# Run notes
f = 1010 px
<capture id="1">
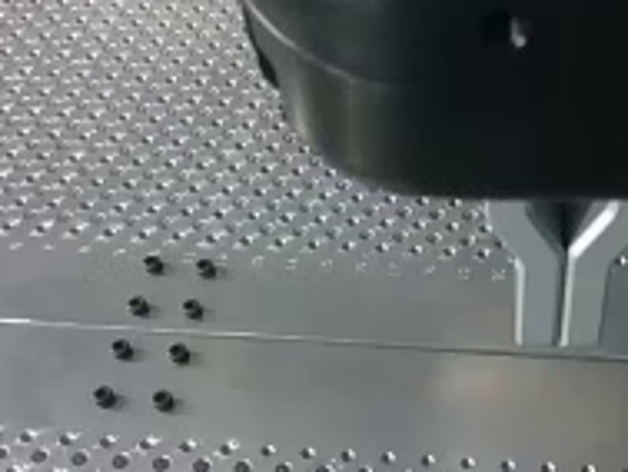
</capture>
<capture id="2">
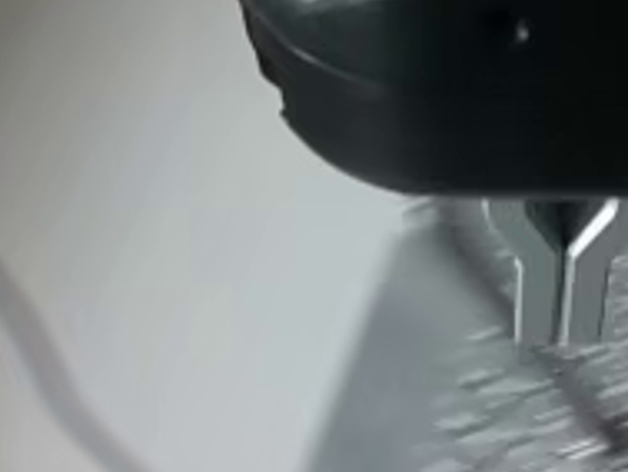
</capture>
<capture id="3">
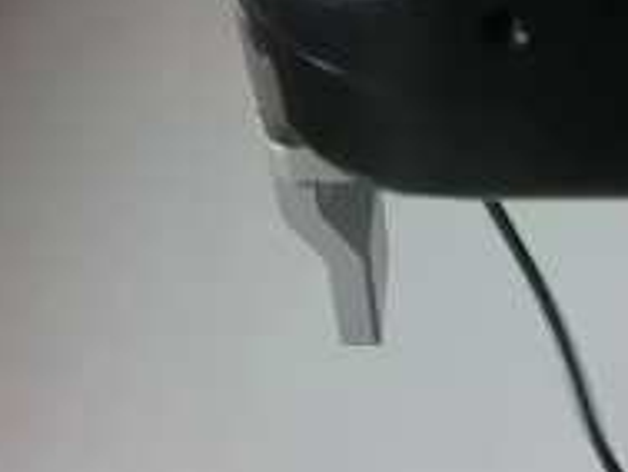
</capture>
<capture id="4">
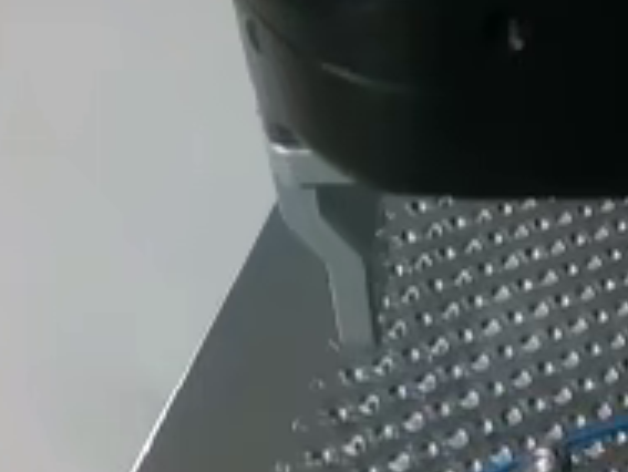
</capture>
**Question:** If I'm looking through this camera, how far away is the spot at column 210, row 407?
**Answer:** ~40.9 cm.

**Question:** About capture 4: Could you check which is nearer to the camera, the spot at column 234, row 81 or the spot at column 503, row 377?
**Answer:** The spot at column 503, row 377.

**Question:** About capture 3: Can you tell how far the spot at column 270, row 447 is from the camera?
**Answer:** ~36.5 cm.

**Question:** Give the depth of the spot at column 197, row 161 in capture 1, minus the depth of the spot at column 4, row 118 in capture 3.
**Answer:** 12.7 cm.

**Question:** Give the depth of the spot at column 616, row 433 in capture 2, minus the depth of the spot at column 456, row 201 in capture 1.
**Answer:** -27.5 cm.

